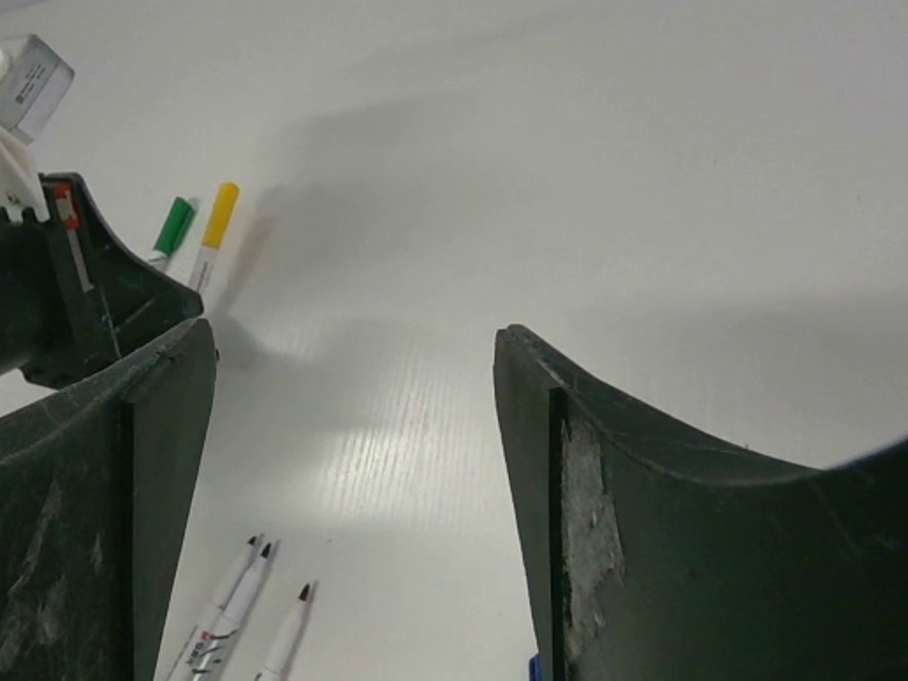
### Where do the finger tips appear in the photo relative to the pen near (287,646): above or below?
above

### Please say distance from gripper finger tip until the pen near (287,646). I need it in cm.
21.6 centimeters

